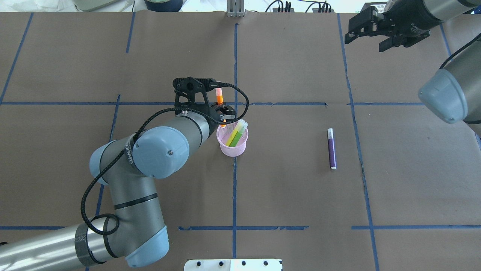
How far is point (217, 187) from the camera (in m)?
0.796
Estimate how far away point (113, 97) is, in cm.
89.8
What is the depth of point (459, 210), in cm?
78.7
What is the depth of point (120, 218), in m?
0.444
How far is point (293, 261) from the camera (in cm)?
72.9
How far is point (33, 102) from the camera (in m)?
0.894
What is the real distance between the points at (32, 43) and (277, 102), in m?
0.940
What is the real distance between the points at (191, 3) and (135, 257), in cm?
106.3
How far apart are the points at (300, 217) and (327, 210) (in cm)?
8.3
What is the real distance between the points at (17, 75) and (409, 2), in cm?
118.0
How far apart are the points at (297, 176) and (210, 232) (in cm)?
31.0
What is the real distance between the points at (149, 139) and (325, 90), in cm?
70.0
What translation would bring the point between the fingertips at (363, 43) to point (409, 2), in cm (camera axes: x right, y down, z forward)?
0.4, -1.3, -15.5
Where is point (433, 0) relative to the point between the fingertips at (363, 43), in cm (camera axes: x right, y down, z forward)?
2.0, 0.1, -18.7
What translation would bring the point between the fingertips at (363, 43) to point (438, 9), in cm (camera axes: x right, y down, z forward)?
2.8, 1.3, -18.6
